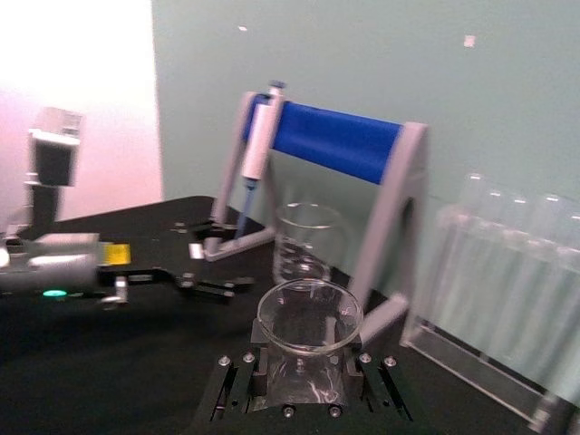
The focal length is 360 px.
Relative to the spot at column 38, row 220, the spot at column 547, row 379 is further back by 13.3 cm.
Seen from the camera, the spot at column 91, row 127 lies at a depth of 92.0 cm.
The z-distance from the camera to the spot at column 313, row 125 is 45.8 cm.
